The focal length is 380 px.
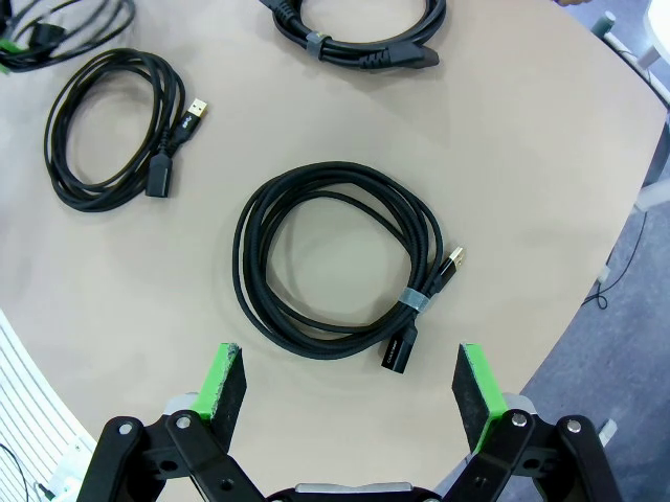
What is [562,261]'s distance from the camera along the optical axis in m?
0.250

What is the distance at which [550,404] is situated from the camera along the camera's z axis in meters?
1.058

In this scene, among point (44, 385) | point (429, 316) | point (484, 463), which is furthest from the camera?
point (44, 385)

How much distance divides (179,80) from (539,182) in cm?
30.4

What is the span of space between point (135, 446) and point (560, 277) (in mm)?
280

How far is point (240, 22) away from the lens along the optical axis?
284mm

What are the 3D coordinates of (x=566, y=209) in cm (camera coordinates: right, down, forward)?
(17.8, -3.8, 25.3)

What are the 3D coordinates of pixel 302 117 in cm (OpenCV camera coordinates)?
(-2.6, -10.7, 27.2)

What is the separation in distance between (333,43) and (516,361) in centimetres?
27.3

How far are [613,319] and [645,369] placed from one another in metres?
0.278

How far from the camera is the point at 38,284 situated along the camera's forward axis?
277mm

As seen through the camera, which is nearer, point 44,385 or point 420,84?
point 420,84

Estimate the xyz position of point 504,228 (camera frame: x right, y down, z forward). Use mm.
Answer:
(122, -22, 255)

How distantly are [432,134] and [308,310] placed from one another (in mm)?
157

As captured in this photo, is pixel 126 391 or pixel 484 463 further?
pixel 126 391

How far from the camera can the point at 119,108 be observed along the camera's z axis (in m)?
0.285

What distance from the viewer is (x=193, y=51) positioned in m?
0.285

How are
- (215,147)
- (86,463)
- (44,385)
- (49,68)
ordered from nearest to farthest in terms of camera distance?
(215,147) → (49,68) → (86,463) → (44,385)

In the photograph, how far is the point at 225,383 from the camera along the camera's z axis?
107 millimetres

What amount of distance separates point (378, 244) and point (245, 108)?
0.149 m

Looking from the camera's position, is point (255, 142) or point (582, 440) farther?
point (255, 142)

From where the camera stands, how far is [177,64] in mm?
285

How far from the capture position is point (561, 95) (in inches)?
10.27
